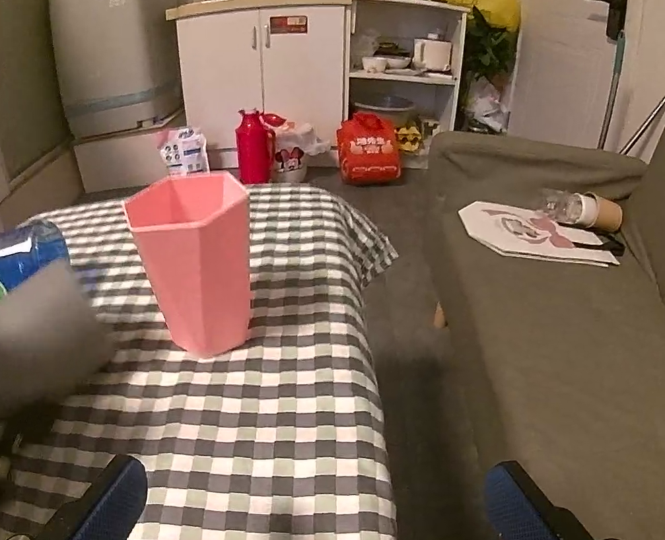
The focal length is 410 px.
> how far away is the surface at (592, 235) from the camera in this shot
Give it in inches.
Roughly 31 inches.
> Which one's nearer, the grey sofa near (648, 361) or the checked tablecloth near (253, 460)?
Pretty sure it's the checked tablecloth.
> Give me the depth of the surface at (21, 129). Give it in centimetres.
Somewhere near 124 centimetres.
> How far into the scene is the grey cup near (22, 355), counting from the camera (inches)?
About 6 inches.
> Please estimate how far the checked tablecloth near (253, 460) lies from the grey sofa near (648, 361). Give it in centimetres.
Around 64 centimetres, point to point.
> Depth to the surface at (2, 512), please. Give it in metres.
Close to 0.13 metres.
